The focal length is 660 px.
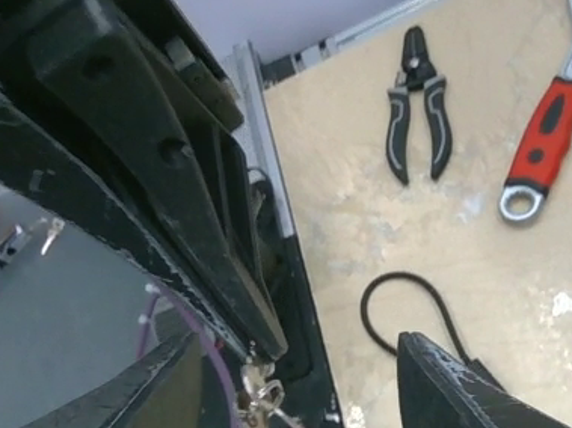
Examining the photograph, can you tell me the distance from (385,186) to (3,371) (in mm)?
418

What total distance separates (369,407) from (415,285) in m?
0.102

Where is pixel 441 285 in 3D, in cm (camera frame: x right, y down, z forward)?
(12.1, 5.6, 50.4)

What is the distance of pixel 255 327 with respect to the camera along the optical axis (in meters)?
0.207

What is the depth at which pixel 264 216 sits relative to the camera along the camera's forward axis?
1.954ft

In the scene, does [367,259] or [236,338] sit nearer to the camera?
[236,338]

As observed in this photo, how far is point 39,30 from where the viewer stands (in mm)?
153

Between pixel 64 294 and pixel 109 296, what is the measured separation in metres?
0.060

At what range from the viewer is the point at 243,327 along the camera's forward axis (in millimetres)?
207

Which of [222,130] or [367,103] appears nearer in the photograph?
[222,130]

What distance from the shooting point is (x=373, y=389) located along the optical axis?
19.17 inches

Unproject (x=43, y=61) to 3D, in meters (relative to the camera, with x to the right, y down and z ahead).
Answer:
(-0.055, -0.035, 0.151)

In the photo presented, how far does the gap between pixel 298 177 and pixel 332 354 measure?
7.13 inches

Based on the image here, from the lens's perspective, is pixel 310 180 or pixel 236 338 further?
pixel 310 180

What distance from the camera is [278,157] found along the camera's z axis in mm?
643

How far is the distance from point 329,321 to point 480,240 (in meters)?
0.136

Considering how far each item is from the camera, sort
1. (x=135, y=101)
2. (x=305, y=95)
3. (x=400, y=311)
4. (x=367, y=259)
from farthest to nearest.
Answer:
(x=305, y=95) → (x=367, y=259) → (x=400, y=311) → (x=135, y=101)

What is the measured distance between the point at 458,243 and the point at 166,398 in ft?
1.435

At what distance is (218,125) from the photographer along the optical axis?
0.730 ft

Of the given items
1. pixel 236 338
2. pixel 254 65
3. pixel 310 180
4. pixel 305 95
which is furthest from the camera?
pixel 254 65

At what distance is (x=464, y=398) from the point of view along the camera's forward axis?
9.8cm

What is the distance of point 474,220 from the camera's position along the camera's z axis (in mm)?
518

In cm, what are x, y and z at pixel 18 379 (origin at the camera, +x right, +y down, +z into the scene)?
(-26.0, 16.2, 64.0)
